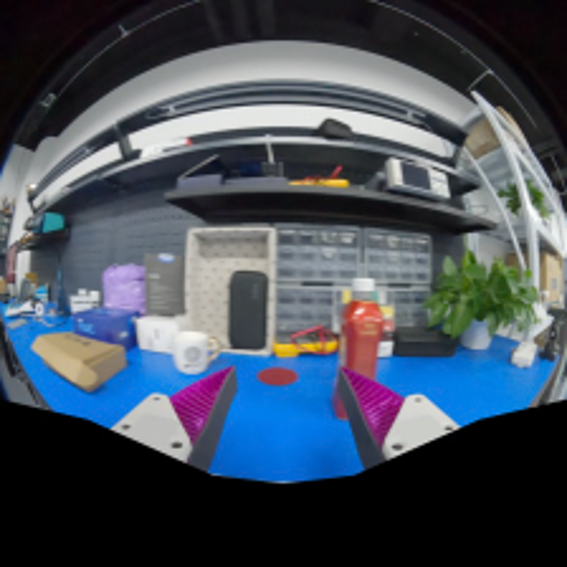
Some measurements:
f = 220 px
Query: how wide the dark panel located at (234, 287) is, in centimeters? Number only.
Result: 10.7
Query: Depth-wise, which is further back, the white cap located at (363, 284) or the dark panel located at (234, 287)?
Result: dark panel
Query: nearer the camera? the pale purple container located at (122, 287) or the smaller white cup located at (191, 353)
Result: smaller white cup
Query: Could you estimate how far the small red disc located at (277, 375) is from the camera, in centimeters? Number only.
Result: 46.9
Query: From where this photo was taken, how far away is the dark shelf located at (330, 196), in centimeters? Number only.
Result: 56.1
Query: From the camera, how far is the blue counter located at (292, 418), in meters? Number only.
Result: 0.302
